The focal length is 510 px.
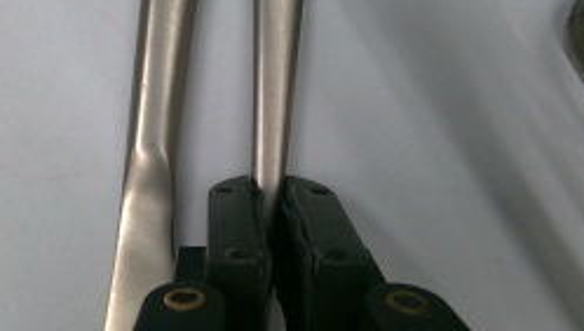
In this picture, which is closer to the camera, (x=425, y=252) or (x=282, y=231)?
(x=282, y=231)

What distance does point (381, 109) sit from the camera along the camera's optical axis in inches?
4.36

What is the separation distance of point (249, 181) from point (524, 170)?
5.9cm

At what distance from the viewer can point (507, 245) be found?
0.115m

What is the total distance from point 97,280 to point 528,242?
0.091 m

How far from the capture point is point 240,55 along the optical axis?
0.347ft

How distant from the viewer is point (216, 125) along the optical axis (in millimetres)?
105

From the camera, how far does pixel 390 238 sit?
0.362 ft

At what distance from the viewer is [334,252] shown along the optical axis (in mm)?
74

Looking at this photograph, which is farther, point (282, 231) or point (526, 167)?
point (526, 167)

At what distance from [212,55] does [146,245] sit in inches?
1.63

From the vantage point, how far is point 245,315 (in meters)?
0.072

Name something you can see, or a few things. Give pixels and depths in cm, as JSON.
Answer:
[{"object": "fork", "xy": [280, 41], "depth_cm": 10.6}, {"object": "knife", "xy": [153, 99], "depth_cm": 10.1}]

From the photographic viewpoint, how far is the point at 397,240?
0.111 metres

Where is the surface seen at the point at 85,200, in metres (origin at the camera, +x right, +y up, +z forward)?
(-0.042, -0.007, 0.100)

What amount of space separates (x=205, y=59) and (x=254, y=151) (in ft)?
0.070

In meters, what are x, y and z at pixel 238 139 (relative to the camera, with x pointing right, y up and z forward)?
(-0.011, 0.005, 0.105)
